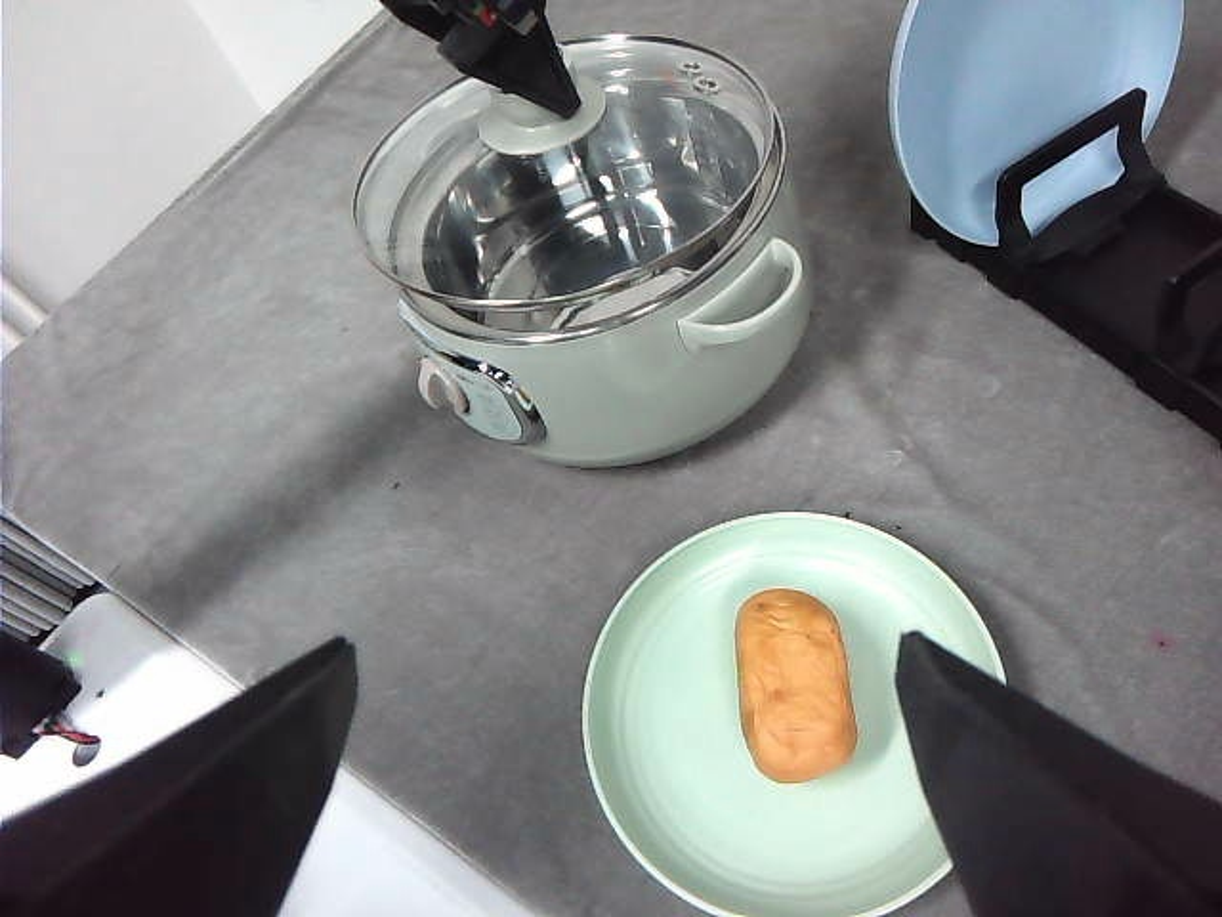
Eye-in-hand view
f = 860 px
1. Without touching the camera, which way should the potato be moved sideways so that it's centred horizontally in the frame?
Left.
2. Where the green plate at column 669, row 747 currently is, that's where the potato at column 797, row 681 should go; what's the move in the camera's left/right, up/down and forward/back directions?
Left by 0.06 metres, then down by 0.04 metres, then forward by 0.04 metres.
3. Estimate the width of the potato: is it below 0.034 metres? (yes/no)
No.
